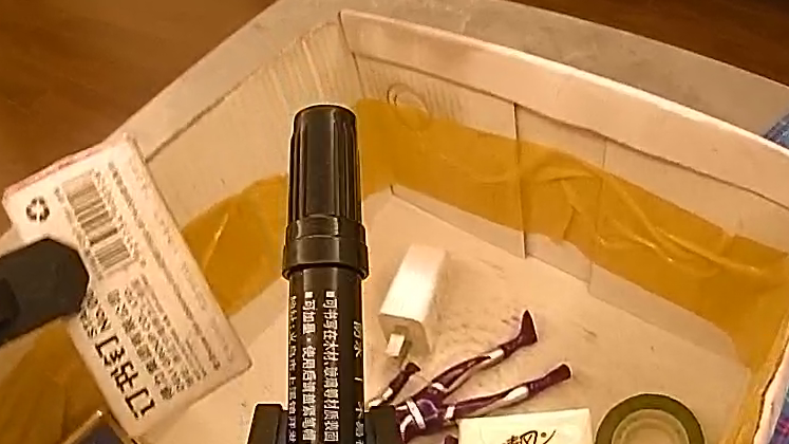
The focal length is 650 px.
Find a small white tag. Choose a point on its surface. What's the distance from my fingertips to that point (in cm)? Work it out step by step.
Where the fingertips would meet: at (327, 435), depth ≈ 12.9 cm
Small white tag: at (154, 338), depth ≈ 15.4 cm
Forward = object depth - fingertip depth = 15.4 - 12.9 = 2.5 cm
Right of the fingertips ≈ -4.2 cm
Down from the fingertips ≈ -1.6 cm
Straight-line distance = √(forward² + right² + down²) = √(2.5² + (-4.2)² + (-1.6)²) = 5.1 cm
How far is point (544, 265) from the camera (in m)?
0.31
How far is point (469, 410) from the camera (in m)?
0.26
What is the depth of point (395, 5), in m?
0.50
